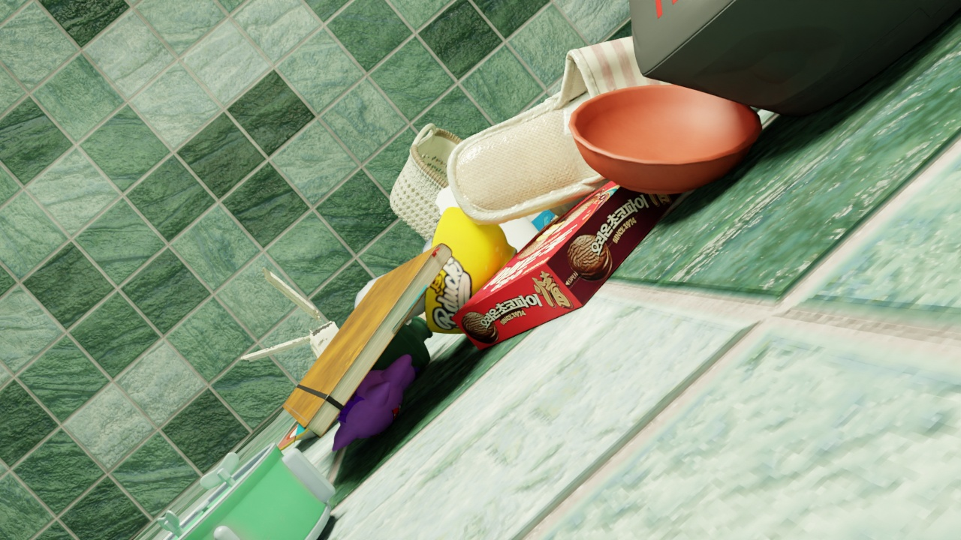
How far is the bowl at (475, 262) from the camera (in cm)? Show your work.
Opposite edges: (483, 225), (436, 332)
Actual span ≈ 10.8 cm
Span in pixels = √((483 - 436)² + (332 - 225)²) = 117 px
Focal length ≈ 690 px
Distance from the camera = focal length × actual span / span in pixels = 690 × 10.8 / 117 = 63.7 cm
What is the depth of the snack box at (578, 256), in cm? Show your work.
Opposite edges: (477, 348), (639, 193)
Actual span ≈ 17.1 cm
Span in pixels = √((639 - 477)² + (348 - 193)²) = 224 px
Distance from the camera = focal length × actual span / span in pixels = 690 × 17.1 / 224 = 52.7 cm
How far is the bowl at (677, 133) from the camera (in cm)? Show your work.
Opposite edges: (569, 130), (761, 130)
Actual span ≈ 12.8 cm
Span in pixels = 761 - 569 = 192 px
Distance from the camera = focal length × actual span / span in pixels = 690 × 12.8 / 192 = 46.0 cm
